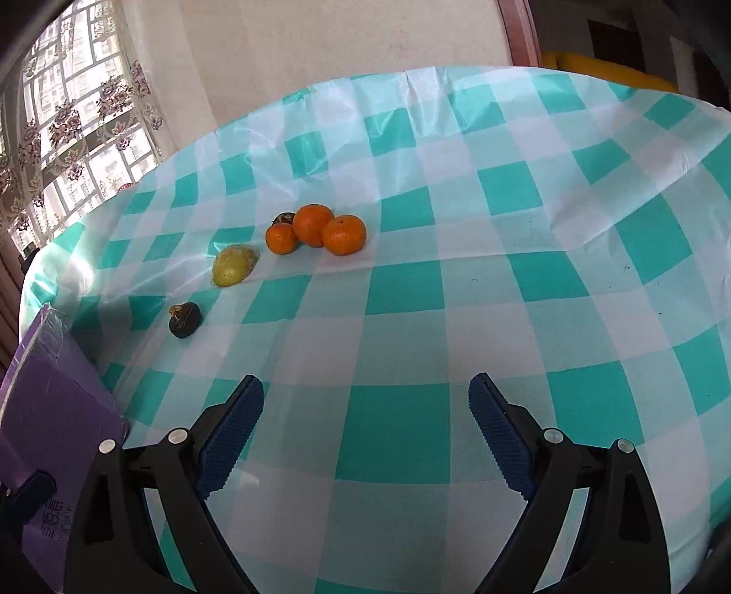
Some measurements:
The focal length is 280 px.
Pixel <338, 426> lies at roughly 14.3 cm from the camera.
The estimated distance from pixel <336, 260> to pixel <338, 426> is 15.9 cm.
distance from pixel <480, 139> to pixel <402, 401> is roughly 28.2 cm
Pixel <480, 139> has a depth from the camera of 25.8 cm.
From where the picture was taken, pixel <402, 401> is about 14.6 cm away.
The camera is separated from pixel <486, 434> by 8.8 cm.
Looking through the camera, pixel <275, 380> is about 17.6 cm away.
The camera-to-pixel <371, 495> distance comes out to 11.2 cm.
